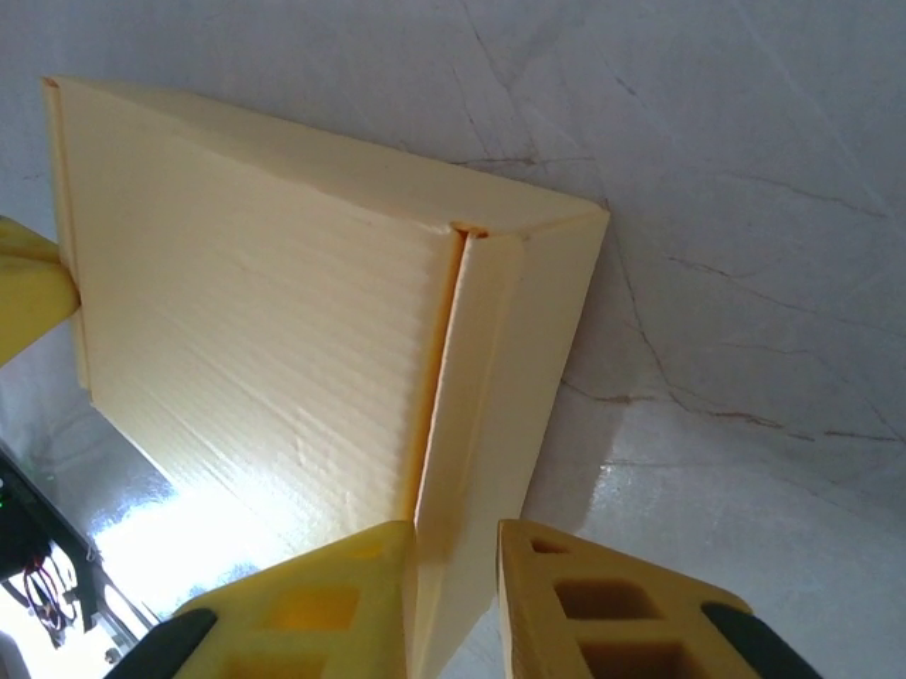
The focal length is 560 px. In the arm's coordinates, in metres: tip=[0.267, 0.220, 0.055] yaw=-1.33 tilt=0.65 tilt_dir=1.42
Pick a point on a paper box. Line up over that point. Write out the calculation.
Paper box: at (255, 311)
Going straight down, the gripper lands at: (478, 531)
Offset right in the image ≈ -0.050 m
Offset up in the image ≈ 0.036 m
Image right, in the arm's axes = (cos(yaw), sin(yaw)) = (cos(-1.33), sin(-1.33)) = (0.238, -0.971)
Image up, in the arm's axes = (-sin(yaw), cos(yaw)) = (0.971, 0.238)
Move = offset right × image right + offset up × image up = -0.050 × (0.238, -0.971) + 0.036 × (0.971, 0.238) = (0.023, 0.057) m
Goal = tip + move = (0.267, 0.220) + (0.023, 0.057) = (0.290, 0.277) m
Length of the move = √(0.023² + 0.057²) = 0.061 m
Lined up to begin with (within 0.02 m)? 0.061 ≥ 0.02, so no
